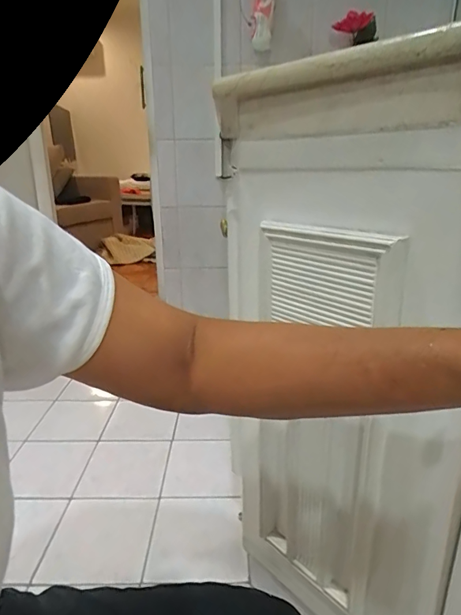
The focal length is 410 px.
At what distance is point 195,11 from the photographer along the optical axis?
46.60 inches

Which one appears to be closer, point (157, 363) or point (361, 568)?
point (157, 363)

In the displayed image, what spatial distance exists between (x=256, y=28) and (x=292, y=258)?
1.029m

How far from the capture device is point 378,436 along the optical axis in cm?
43.0

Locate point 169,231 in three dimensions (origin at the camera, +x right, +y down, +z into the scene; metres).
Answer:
(-0.213, -0.267, 1.435)

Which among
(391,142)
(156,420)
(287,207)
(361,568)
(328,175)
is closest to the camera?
(391,142)

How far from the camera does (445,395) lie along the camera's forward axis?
19.5cm

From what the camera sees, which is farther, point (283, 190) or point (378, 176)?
point (283, 190)

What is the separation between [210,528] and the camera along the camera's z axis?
87.4cm

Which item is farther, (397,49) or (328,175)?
(328,175)

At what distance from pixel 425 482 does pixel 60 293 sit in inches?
14.87

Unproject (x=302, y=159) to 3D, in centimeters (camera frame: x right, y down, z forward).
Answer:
(7.6, -15.5, 43.0)

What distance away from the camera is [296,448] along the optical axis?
53.2 cm

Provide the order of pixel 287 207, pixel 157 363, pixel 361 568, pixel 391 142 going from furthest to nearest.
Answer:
pixel 361 568 → pixel 287 207 → pixel 391 142 → pixel 157 363

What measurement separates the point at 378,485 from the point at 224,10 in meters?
1.294

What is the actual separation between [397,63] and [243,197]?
0.748ft

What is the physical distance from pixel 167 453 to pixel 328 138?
0.944 meters

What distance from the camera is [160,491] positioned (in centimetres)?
97.8

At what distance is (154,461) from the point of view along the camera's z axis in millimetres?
1084

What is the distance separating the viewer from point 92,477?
102.2cm

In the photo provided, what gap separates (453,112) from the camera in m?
0.308

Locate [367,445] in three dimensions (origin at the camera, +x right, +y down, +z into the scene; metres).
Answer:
(0.147, 0.148, 0.446)

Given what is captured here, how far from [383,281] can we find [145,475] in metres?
0.857
